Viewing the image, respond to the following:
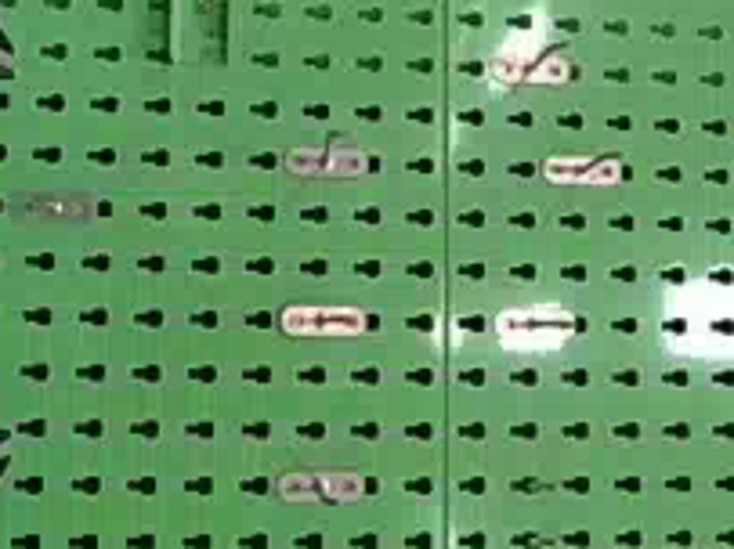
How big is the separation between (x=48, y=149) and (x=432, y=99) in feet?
1.330

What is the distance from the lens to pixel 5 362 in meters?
0.765

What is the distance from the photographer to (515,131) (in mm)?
841

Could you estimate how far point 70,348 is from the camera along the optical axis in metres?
0.773

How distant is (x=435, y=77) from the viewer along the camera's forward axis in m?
0.837

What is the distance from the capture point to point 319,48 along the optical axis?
32.48 inches

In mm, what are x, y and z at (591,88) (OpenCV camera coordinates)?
(245, -204, 855)

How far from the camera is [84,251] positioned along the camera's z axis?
0.782m

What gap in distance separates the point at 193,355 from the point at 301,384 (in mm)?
113

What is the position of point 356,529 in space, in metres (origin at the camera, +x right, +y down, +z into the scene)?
(-0.011, 0.255, 0.790)

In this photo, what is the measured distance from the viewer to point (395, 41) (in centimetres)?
83.5

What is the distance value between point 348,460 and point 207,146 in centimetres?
35.4

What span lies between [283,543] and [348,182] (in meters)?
0.372

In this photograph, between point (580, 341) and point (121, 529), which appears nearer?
point (121, 529)

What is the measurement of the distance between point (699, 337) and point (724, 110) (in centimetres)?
25.5

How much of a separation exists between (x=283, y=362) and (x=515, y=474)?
0.264m

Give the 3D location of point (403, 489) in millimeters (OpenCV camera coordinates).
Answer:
(36, 217, 798)

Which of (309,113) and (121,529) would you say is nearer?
(121,529)

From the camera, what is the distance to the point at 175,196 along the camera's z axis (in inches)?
31.34

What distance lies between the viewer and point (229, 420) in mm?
785
